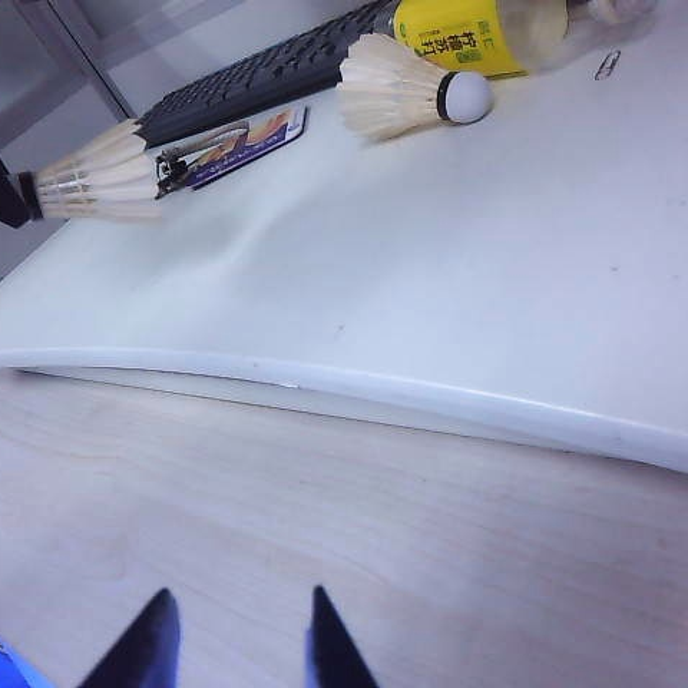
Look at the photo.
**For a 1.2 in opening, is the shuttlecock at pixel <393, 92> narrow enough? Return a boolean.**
false

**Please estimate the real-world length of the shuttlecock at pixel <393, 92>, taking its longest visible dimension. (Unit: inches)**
approximately 3.1 in

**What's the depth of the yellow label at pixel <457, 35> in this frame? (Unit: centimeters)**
approximately 38.4 cm

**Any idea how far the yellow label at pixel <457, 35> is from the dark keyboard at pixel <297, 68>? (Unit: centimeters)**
approximately 22.0 cm

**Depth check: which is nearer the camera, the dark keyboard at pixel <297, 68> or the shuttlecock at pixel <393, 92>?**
the shuttlecock

